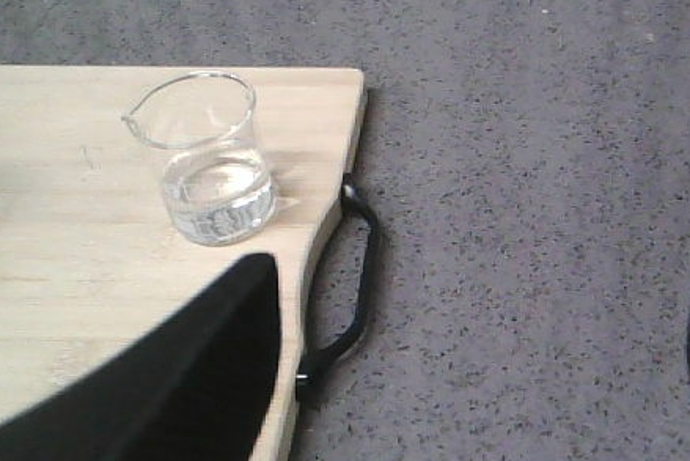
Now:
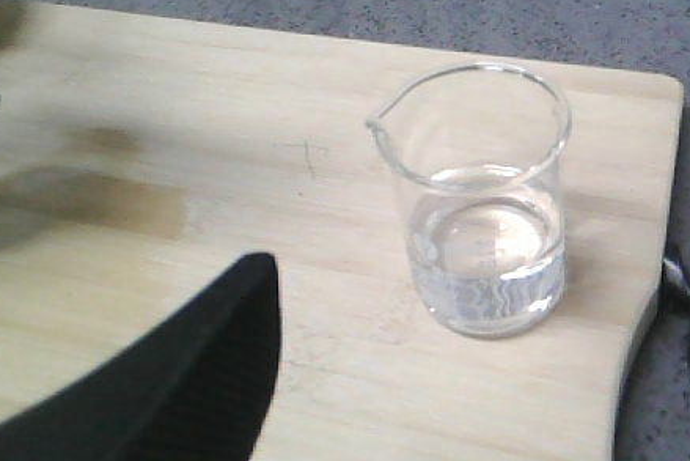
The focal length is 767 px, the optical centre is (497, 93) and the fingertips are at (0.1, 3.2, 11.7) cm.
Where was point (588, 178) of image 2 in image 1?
[295, 141]
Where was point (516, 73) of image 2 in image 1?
[218, 76]
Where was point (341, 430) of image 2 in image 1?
[129, 309]
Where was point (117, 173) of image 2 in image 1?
out of view
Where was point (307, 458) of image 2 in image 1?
[108, 327]
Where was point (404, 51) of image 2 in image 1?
[156, 71]
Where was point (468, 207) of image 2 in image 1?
[205, 168]
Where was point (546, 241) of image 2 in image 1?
[256, 179]
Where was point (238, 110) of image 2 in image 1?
[25, 129]
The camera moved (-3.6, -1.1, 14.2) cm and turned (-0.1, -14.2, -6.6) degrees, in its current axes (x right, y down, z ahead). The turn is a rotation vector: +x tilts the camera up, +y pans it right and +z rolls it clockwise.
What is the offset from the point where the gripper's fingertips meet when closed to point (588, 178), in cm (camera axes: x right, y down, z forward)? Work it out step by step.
In image 1: (295, 141)
Lens distortion: small
Corrected for the turn = (295, 141) rotated by (0.1, 14.2, 6.6) degrees = (485, 126)
Parallax in x = 485 − 588 = -103 px
Pixels from centre = 485 − 497 = -12 px
Depth = (focal length × move right − pixels from centre × move ahead) / parallax = (767 × (-3.6) − (-12) × 14.2) / (-103) = (-2761.2 − (-170.4)) / (-103) = -2590.8 / (-103) = 25.2 cm
Right of the camera = (x − centre x) × depth / focal length = (588 − 497) × 25.2 / 767 = 3.0 cm
Down from the camera = (y − centre y) × depth / focal length = (178 − 93) × 25.2 / 767 = 2.8 cm
Offset = (right, down, depth) − fingertips = (3.0, 2.8, 25.2) − (0.1, 3.2, 11.7) = (2.9, -0.4, 13.5) cm
If I closed now, would that point be between the fingertips? no
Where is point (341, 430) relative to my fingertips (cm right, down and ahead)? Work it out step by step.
In image 1: (129, 309)
Lens distortion: small
Corrected for the turn = (129, 309) rotated by (0.1, 14.2, 6.6) degrees = (322, 260)
Parallax in y = 260 − 430 = -170 px
Pixels from centre = 260 − 93 = 167 px
Depth = (focal length × move down − pixels from centre × move ahead) / parallax = (767 × (-1.1) − 167 × 14.2) / (-170) = (-843.7 − 2371.4) / (-170) = -3215.1 / (-170) = 18.9 cm
Right of the camera = (x − centre x) × depth / focal length = (341 − 497) × 18.9 / 767 = -3.8 cm
Down from the camera = (y − centre y) × depth / focal length = (430 − 93) × 18.9 / 767 = 8.3 cm
Offset = (right, down, depth) − fingertips = (-3.8, 8.3, 18.9) − (0.1, 3.2, 11.7) = (-3.9, 5.1, 7.2) cm
If I closed now, would that point be between the fingertips? no
